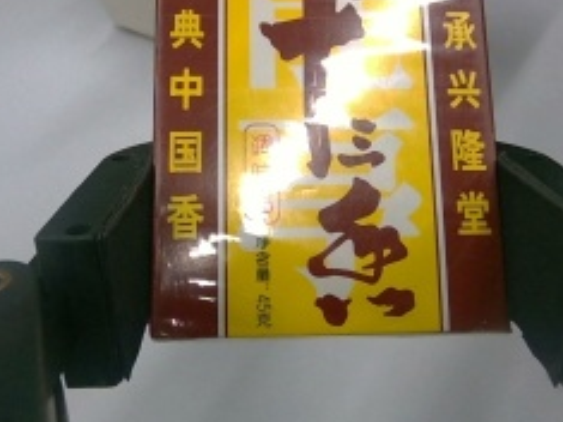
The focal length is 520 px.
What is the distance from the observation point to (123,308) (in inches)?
2.68

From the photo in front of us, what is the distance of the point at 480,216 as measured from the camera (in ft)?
0.259

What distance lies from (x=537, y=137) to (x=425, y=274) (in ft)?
0.695

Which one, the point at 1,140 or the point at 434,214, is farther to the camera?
the point at 1,140

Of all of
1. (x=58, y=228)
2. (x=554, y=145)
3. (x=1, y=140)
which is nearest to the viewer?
(x=58, y=228)

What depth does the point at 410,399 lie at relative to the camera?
0.182 meters

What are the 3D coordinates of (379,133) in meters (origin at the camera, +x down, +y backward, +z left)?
(-0.012, -0.080, -0.015)

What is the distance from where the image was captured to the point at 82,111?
310 mm

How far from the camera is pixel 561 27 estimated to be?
0.310 m

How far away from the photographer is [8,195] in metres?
0.270

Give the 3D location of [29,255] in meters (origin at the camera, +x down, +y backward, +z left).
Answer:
(0.020, -0.243, 0.117)

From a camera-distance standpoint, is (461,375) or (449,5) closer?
(449,5)

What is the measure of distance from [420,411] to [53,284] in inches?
5.94

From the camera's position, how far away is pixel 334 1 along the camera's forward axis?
0.083m

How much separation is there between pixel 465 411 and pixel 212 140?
14.6 cm

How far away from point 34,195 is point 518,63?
0.900ft

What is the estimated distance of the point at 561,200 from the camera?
68 mm

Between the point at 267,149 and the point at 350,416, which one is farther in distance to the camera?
the point at 350,416

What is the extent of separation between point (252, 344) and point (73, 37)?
0.276 metres

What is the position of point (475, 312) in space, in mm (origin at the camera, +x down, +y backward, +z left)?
(15, -77, -29)

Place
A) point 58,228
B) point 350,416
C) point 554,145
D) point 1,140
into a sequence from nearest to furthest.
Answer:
1. point 58,228
2. point 350,416
3. point 554,145
4. point 1,140

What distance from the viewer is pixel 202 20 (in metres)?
0.082

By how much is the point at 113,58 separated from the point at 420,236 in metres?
0.314
